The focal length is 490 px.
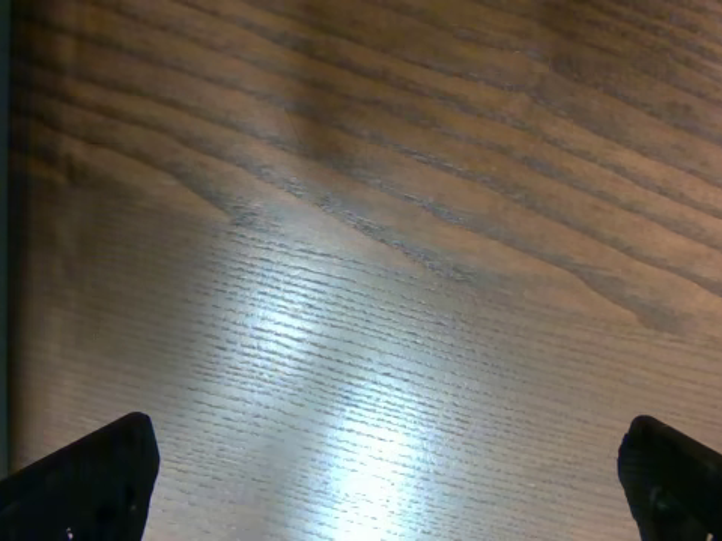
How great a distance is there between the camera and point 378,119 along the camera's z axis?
0.552 ft

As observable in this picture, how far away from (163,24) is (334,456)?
0.18m

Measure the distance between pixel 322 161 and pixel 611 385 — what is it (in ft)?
0.48

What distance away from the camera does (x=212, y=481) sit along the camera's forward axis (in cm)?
21.9

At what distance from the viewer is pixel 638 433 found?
8.8 cm

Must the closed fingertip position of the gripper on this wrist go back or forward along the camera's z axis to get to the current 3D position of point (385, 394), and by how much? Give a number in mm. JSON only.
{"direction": "forward", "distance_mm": 105}

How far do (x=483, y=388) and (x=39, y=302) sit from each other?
180 millimetres

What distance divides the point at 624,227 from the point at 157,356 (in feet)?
0.62

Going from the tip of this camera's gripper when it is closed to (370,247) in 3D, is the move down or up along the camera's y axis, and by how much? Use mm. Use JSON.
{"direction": "up", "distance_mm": 43}

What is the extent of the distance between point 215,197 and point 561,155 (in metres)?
0.12

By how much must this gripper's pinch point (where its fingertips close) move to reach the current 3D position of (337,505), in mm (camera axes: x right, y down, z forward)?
(-14, 72, 124)

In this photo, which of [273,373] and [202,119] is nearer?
[202,119]

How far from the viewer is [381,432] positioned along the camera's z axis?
20.6 centimetres

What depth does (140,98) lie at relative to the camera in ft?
0.56

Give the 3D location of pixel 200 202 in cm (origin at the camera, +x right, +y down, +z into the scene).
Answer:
(-5.8, -2.5, 18.1)

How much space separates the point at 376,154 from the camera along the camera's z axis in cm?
17.2

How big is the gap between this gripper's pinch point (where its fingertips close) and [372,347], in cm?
9.9

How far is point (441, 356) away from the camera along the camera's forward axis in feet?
0.64

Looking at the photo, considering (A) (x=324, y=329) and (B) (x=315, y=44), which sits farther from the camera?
(A) (x=324, y=329)

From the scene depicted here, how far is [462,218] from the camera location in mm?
177

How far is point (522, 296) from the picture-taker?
0.18 m

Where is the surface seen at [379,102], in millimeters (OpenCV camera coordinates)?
(7, -57, 167)

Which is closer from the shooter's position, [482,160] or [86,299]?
[482,160]

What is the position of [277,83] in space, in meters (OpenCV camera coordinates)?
(-0.028, -0.063, 0.167)

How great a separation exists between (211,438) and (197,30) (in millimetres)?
159
